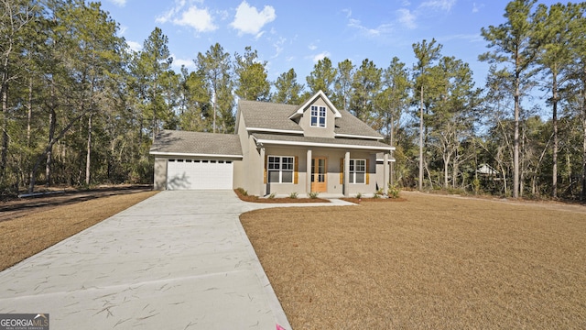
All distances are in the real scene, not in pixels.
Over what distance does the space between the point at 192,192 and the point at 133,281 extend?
1210 cm

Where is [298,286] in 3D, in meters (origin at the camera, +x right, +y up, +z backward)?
(0.08, -1.70, -3.22)

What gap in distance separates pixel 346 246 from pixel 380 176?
13416 millimetres

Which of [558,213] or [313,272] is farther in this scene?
[558,213]

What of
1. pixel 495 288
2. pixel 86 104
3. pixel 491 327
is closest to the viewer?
pixel 491 327

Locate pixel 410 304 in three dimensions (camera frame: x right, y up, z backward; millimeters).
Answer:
(1438, -1707, -2805)

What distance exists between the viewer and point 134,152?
75.3 feet

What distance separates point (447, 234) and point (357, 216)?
2.76m

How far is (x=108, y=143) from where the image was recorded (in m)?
22.5

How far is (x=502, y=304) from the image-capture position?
112 inches

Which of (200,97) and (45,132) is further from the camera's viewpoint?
(200,97)

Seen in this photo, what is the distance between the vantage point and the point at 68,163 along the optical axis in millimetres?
19875

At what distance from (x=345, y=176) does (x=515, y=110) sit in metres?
13.6

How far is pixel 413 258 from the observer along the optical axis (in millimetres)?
4301

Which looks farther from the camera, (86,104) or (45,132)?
(45,132)

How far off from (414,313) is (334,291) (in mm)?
945

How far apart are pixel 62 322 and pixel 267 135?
11.5 m

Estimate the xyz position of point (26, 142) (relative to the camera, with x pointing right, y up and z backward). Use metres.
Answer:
(-19.03, 1.60, -16.36)

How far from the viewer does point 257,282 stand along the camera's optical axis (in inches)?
130

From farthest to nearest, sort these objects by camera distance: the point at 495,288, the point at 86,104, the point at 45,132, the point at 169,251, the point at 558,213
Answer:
1. the point at 45,132
2. the point at 86,104
3. the point at 558,213
4. the point at 169,251
5. the point at 495,288

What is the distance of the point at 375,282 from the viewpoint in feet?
11.0

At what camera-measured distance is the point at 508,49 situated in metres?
15.6

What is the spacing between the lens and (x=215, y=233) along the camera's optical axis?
5746mm
